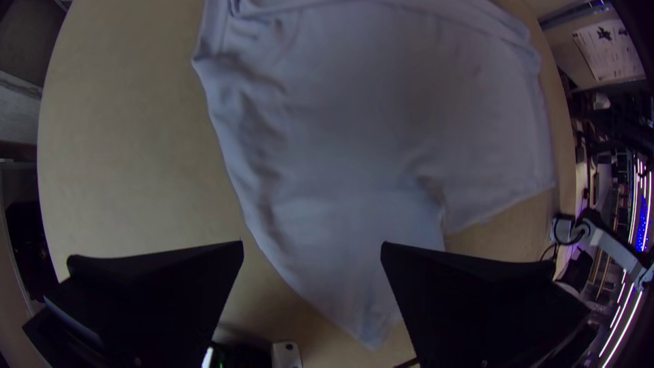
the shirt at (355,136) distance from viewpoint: 21 cm.
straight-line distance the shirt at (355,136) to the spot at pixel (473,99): 19 cm.
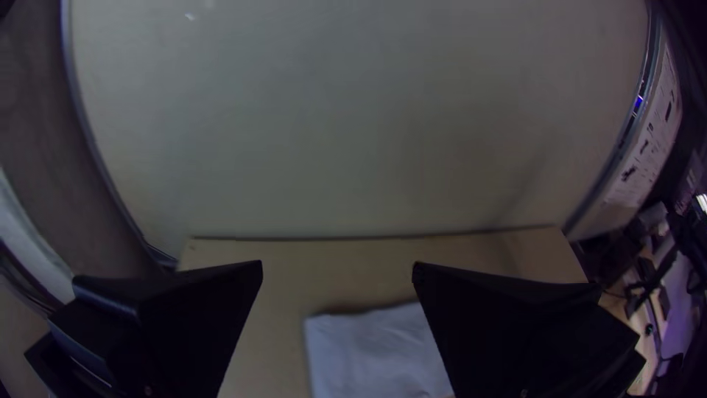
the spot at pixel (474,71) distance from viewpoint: 36 cm.
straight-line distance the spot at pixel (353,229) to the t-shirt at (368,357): 29 cm.
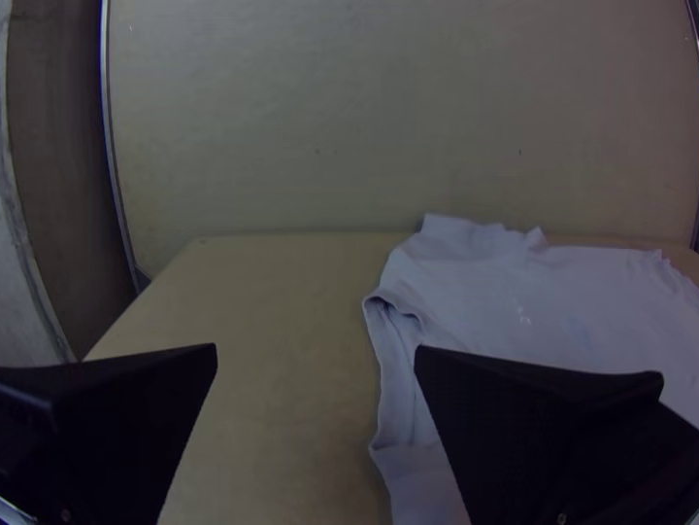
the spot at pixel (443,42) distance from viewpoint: 45 cm.
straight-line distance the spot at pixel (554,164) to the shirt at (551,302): 35 cm.
